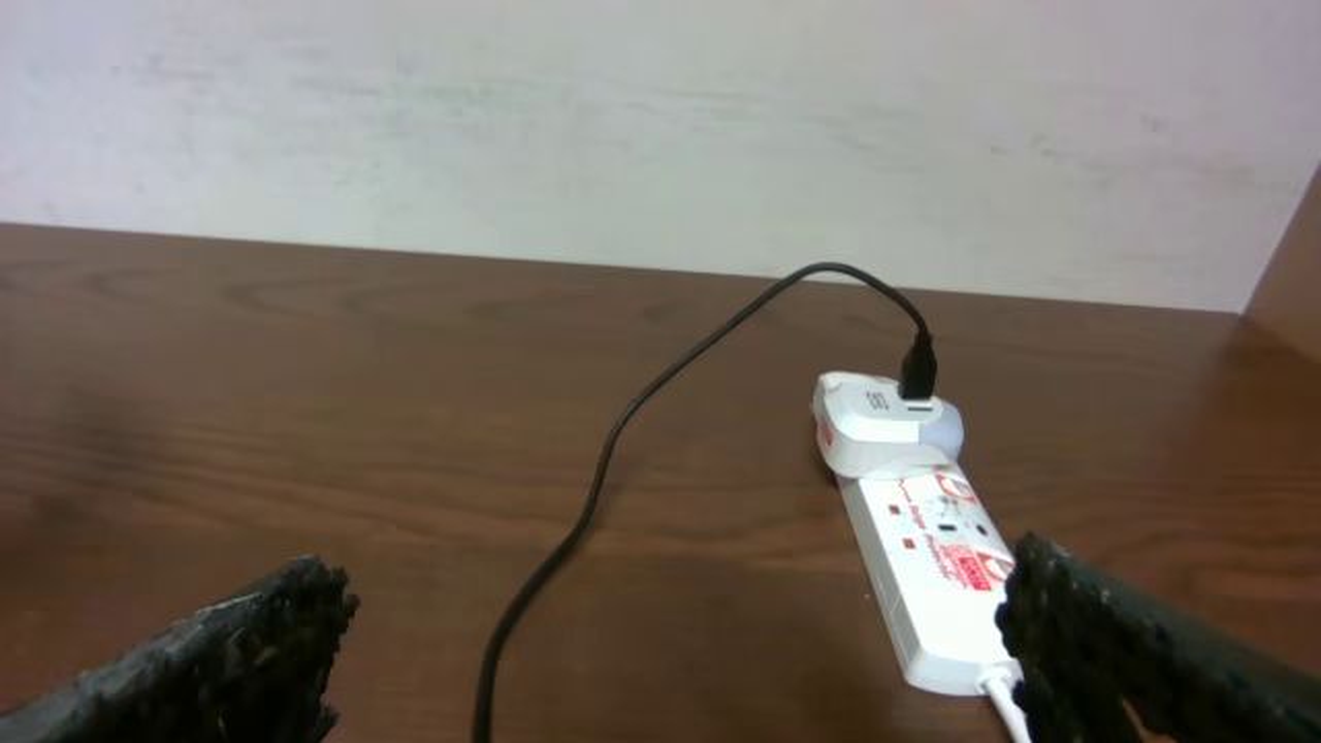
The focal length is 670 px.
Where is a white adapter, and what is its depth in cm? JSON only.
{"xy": [938, 558], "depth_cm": 28.9}
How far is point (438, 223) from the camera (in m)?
0.600
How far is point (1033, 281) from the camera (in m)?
0.622
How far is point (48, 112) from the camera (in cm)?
55.4
